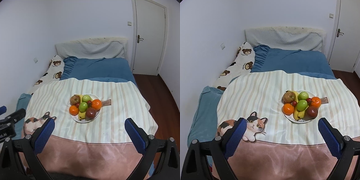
Input: What's the camera-distance offset of the bear-print pillow located at (239, 64) beyond the dark red fruit located at (312, 112)? [millimetres]
Output: Around 877 mm
Input: Roughly how much farther back than the white plate located at (299, 121) is the blue bed located at (293, 60)? [millimetres]
Output: Around 862 mm
Input: Pick the farther one: the reddish apple located at (288, 96) or pixel (266, 138).
Output: The reddish apple located at (288, 96)
Input: Range to pixel (253, 70)? [millimetres]
Output: Around 1251 mm
Input: Can you estimate how far the reddish apple located at (288, 96) is from the blue bed located at (293, 60)? [millimetres]
Output: Around 978 mm
Input: what depth is pixel (259, 171) at
[millimetres]
Output: Around 292 mm
Input: Find the distance between pixel (266, 119) and the camera. [millimetres]
Output: Around 452 mm
Input: Is pixel (329, 165) farther from the camera than pixel (239, 19), or is it the other way around?
Output: Pixel (239, 19)
